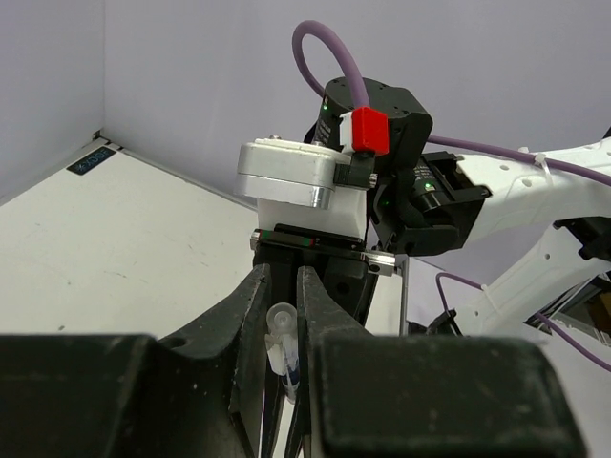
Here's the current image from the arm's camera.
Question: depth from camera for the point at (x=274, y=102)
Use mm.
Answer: Estimated at 710 mm.

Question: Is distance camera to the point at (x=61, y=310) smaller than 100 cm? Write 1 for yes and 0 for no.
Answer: 1

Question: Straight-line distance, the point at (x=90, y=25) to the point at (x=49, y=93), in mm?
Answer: That's roughly 145 mm.

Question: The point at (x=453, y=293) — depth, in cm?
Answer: I'd estimate 81.2 cm.

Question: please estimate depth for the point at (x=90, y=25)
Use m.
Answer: 0.668 m, roughly.

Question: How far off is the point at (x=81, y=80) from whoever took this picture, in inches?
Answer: That's 27.8 in.

